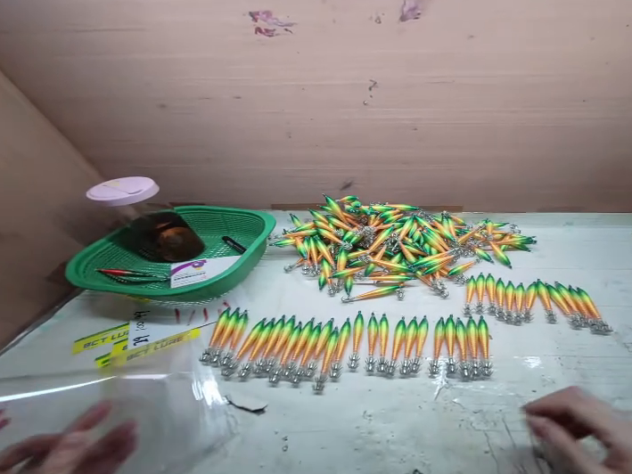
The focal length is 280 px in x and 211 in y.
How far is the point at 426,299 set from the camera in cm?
41.8

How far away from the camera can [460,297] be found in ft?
1.341

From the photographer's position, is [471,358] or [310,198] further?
[310,198]

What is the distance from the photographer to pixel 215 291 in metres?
0.471

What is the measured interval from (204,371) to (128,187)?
14.34 inches

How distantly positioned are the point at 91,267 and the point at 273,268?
0.281 m

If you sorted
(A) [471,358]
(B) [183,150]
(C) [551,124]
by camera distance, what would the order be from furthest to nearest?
(B) [183,150]
(C) [551,124]
(A) [471,358]

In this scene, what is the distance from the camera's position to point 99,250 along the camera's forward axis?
566 mm

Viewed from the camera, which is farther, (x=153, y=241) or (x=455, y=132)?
(x=153, y=241)

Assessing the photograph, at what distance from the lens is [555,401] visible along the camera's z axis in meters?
0.196

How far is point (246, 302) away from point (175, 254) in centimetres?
21.6

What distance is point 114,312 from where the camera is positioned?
0.519 m

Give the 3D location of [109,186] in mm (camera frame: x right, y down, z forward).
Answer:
(-300, -99, 499)

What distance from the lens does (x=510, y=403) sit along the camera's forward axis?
0.900 feet

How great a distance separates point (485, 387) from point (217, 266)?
476 millimetres

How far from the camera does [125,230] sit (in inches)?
22.45

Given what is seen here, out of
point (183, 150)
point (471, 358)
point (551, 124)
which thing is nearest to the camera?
point (471, 358)

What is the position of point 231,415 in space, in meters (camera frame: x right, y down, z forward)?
(-0.093, 0.272, 0.337)

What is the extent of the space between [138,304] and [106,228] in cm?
21.2

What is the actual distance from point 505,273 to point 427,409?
1.002 ft

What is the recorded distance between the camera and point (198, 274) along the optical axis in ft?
1.724

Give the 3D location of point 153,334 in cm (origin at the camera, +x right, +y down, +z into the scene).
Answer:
(-22.9, 19.1, 46.0)
